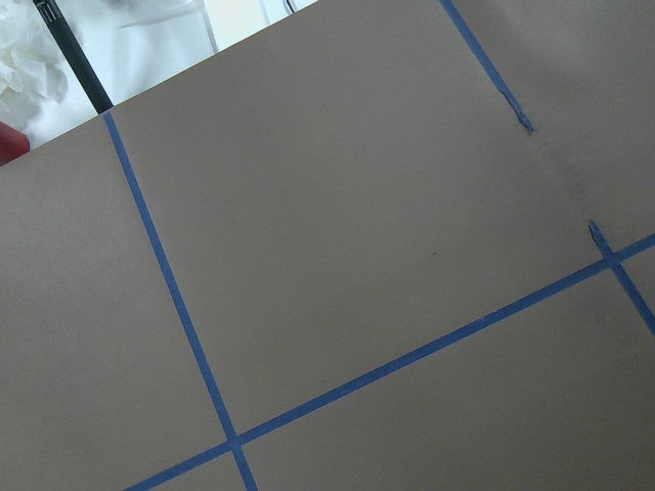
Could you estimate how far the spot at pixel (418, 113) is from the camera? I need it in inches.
19.9
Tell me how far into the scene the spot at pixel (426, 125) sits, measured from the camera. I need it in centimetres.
50.0
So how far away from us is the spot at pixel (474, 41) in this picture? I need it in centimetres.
51.1
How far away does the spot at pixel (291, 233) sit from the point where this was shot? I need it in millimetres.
499
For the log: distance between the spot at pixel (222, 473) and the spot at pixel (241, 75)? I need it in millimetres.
424
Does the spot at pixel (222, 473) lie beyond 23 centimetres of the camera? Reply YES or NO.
YES
